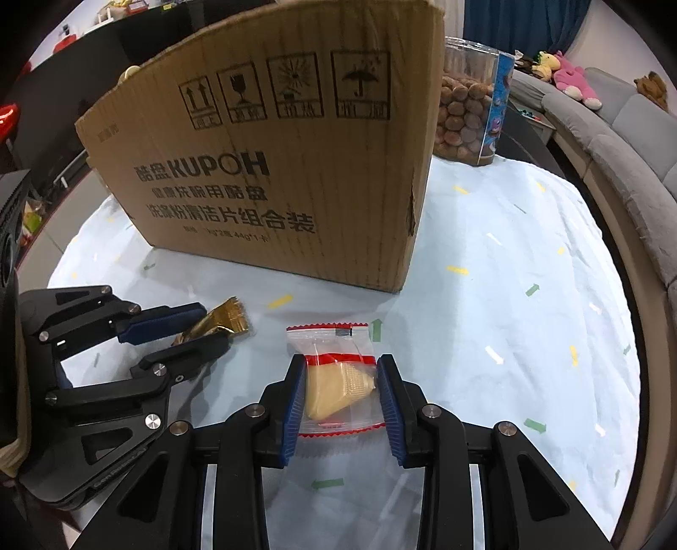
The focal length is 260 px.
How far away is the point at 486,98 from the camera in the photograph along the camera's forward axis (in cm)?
17.4

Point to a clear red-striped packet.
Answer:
(338,380)

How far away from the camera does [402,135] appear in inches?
2.83

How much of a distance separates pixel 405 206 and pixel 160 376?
13.1cm

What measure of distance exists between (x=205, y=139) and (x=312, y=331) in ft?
0.357

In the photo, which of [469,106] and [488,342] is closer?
[488,342]

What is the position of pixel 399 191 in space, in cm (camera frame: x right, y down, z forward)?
(2.2, -3.8, 9.2)

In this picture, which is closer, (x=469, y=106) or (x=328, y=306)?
(x=328, y=306)

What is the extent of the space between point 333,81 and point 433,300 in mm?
131

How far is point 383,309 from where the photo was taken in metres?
0.154

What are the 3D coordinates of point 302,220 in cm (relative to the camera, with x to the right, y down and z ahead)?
(-1.9, -3.4, 12.1)

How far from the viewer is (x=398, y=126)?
0.228 feet

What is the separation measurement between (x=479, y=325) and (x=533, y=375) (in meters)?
0.049

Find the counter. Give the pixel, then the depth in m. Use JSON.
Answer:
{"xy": [507, 262], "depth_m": 0.166}

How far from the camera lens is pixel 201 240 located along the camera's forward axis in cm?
16.5

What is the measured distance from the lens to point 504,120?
356 mm

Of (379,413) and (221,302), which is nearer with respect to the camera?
(379,413)

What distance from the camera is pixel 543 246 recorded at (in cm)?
17.2

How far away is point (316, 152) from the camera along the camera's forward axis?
0.086 meters
